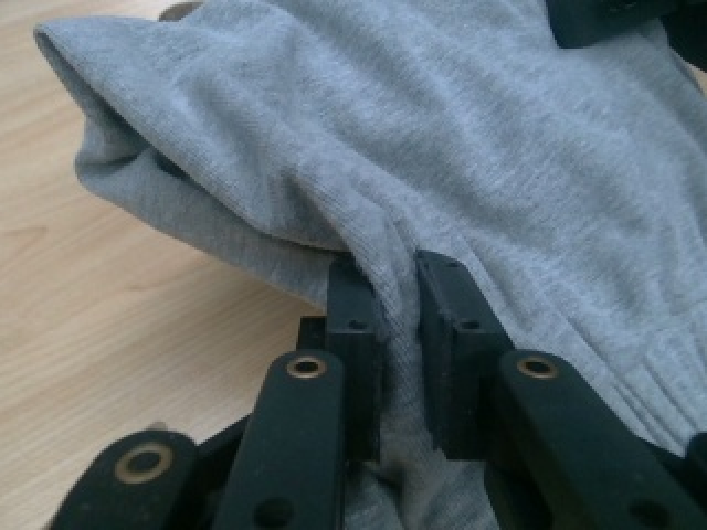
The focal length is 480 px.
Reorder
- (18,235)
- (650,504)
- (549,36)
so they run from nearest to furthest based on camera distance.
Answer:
(650,504)
(549,36)
(18,235)

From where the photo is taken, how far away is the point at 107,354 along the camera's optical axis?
0.597 ft

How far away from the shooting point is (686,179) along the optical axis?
18.2 centimetres

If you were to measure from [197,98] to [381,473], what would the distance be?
0.089 meters

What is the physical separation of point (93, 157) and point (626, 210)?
16.7cm

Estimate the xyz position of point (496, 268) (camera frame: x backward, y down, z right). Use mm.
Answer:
(-139, 1, 41)

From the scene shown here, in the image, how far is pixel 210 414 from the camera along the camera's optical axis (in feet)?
0.571

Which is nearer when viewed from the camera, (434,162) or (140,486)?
(140,486)

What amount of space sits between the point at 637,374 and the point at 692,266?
0.052 meters

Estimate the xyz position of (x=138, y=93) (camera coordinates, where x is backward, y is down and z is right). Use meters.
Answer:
(-0.098, -0.036, -0.045)

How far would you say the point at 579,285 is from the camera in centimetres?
15.5

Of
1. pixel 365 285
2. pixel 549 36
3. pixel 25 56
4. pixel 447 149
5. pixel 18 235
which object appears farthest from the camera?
pixel 25 56

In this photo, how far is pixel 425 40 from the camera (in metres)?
0.155

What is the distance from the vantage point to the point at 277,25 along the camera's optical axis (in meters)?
0.140

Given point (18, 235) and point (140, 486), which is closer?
point (140, 486)

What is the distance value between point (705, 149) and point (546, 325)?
0.370 feet

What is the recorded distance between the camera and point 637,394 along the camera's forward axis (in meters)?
0.152

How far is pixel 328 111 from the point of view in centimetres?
13.1

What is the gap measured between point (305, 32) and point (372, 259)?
90 millimetres

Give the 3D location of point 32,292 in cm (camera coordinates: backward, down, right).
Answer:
(-19.2, 1.1, -13.1)

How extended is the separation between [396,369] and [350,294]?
0.018 meters

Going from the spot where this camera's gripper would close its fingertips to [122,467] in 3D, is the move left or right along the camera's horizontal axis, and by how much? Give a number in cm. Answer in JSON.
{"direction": "left", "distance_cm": 3.5}

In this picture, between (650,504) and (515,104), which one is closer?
(650,504)

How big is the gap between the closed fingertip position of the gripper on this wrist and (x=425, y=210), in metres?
0.027

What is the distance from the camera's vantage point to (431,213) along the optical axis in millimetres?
129

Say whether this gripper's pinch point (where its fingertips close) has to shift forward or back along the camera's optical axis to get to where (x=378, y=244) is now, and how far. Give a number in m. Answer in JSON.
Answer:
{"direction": "back", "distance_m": 0.017}

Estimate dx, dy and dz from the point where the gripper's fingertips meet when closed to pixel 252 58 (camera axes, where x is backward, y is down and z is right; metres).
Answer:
(-0.005, -0.059, -0.033)
